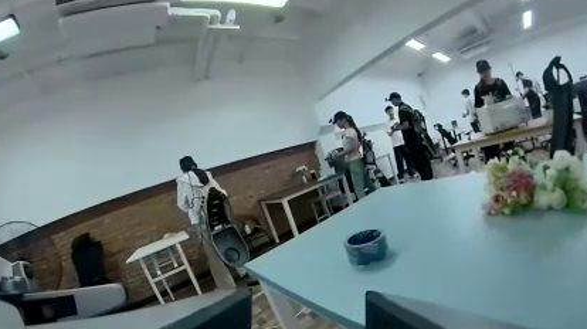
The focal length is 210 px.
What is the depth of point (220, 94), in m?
3.018
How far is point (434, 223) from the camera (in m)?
0.477
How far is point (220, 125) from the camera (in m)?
2.995
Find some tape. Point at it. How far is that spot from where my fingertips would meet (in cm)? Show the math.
Where the fingertips would meet: pixel (290, 291), depth ≈ 10.7 cm
Tape: pixel (366, 247), depth ≈ 40.8 cm
Ahead = object depth − fingertip depth = 40.8 − 10.7 = 30.1 cm
Right of the fingertips ≈ 13.2 cm
Down from the fingertips ≈ 6.1 cm
Distance = √(ahead² + right² + down²) = √(30.1² + 13.2² + 6.1²) = 33.4 cm
